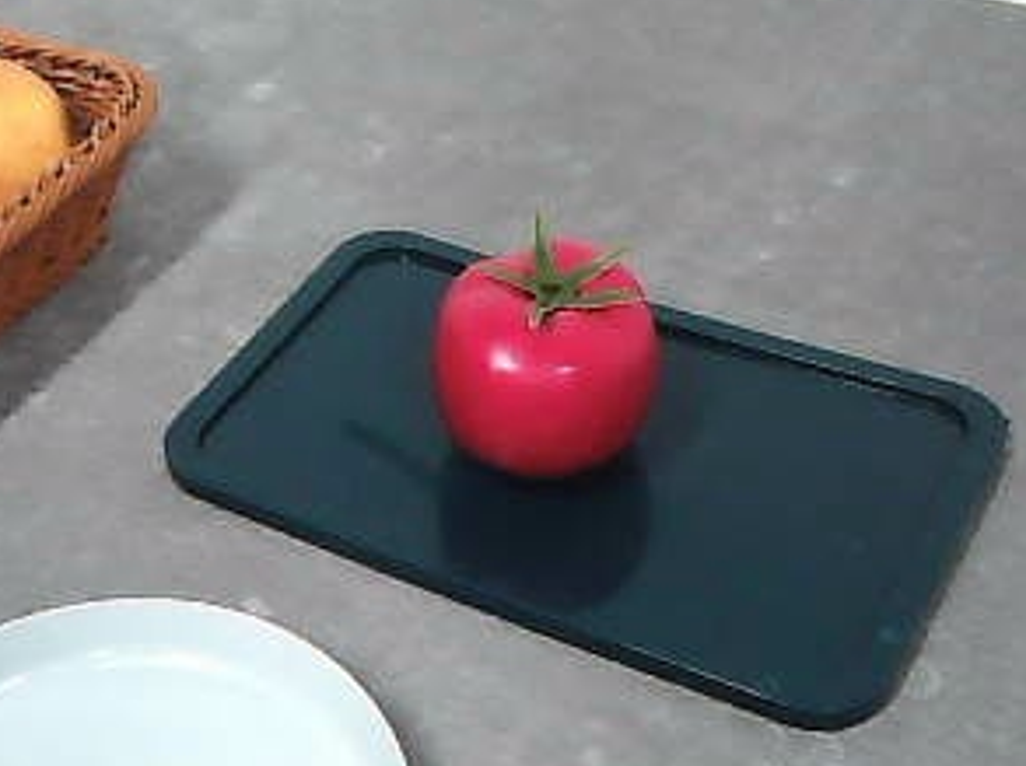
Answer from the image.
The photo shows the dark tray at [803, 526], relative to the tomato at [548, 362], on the right.
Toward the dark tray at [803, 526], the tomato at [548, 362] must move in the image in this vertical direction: down.
